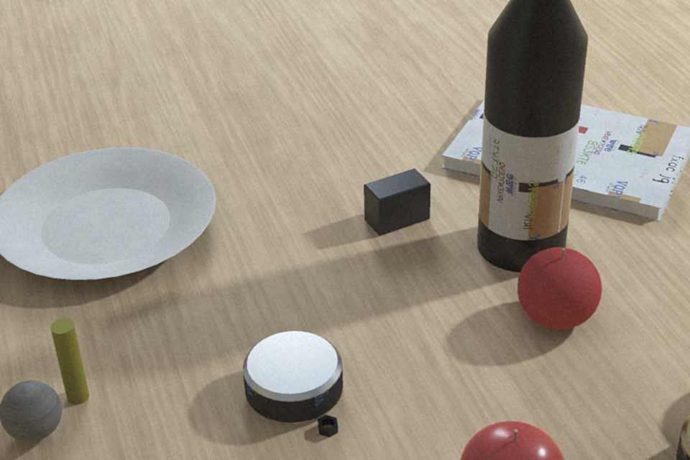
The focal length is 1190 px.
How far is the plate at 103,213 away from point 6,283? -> 13 centimetres.
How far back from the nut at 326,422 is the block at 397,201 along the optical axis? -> 19 centimetres.
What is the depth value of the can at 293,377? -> 99 centimetres.
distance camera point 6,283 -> 116 centimetres.
